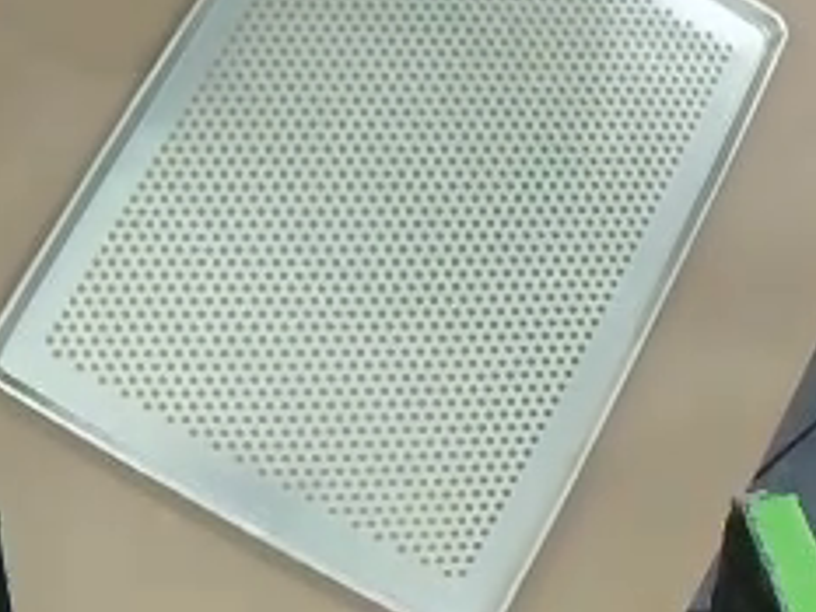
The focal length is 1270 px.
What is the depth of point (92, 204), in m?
0.673
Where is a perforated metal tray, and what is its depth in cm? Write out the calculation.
Location: (358, 267)
Edges: (156, 70), (640, 345)
Size in the image = sqrt((640 - 156)^2 + (345 - 70)^2) = 557 px
Physical size: about 30.7 cm
Distance = focal length * physical size / size in the image = 1270 * 30.7 / 557 = 70.0 cm
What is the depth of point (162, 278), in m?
0.669
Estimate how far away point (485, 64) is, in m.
0.710
